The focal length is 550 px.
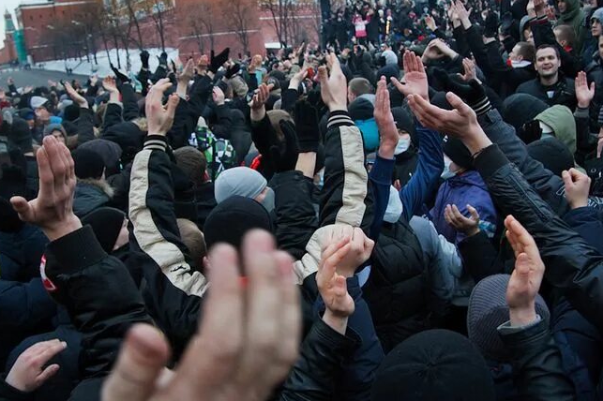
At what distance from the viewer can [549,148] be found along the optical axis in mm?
3417

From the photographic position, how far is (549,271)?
6.27 feet

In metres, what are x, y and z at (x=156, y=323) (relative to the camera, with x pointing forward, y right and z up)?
(2.15, -0.58, -0.49)

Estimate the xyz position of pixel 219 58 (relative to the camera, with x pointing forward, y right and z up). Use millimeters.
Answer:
(6008, -902, 1569)

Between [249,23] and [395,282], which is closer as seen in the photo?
[395,282]

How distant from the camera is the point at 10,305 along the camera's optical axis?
2604 mm

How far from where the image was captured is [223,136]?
6.52 metres

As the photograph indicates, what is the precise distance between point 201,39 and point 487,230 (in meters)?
46.9

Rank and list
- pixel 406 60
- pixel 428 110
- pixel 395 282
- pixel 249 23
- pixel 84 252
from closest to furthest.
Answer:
pixel 84 252
pixel 428 110
pixel 395 282
pixel 406 60
pixel 249 23

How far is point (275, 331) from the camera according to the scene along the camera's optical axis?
27.6 inches

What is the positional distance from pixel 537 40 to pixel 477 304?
5.23m

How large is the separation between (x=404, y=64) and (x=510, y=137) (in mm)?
714

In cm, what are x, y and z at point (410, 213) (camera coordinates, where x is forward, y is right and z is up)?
(318, 63, -7)

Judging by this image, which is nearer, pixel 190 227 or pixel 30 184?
pixel 190 227

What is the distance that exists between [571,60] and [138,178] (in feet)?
16.6

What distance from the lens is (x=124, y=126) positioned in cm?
585

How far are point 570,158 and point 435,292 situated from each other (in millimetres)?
1415

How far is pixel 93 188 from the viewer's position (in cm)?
384

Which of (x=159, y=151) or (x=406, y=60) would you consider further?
(x=406, y=60)

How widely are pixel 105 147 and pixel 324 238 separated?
326 centimetres

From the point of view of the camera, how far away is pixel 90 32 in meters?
51.7

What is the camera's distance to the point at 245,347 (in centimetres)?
69

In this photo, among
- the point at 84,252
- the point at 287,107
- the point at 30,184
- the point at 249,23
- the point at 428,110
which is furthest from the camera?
the point at 249,23
